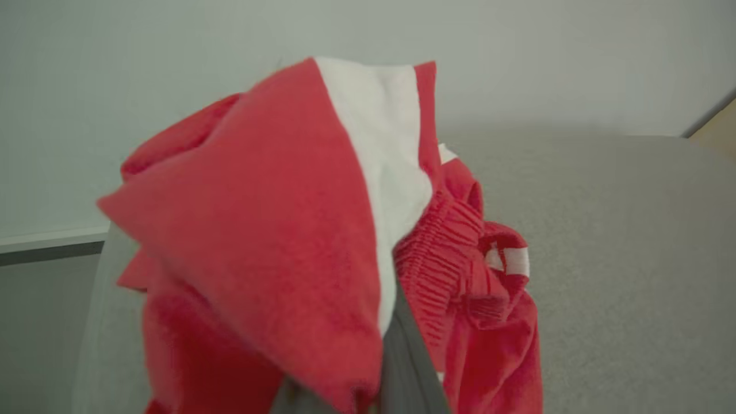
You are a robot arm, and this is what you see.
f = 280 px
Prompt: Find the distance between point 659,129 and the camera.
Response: The depth is 59.8 centimetres.

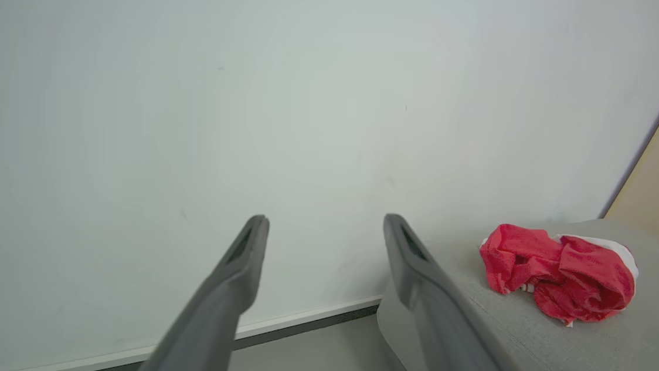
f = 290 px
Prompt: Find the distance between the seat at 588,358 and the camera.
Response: The depth is 39.5 centimetres.

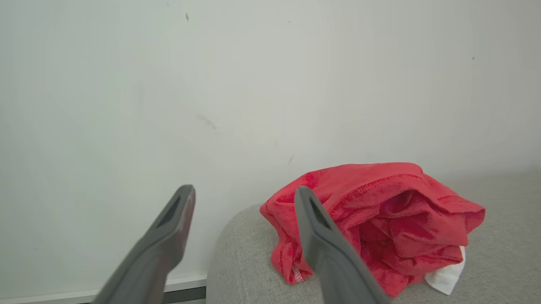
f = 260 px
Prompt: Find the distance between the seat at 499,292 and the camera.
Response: The depth is 20.9 centimetres.

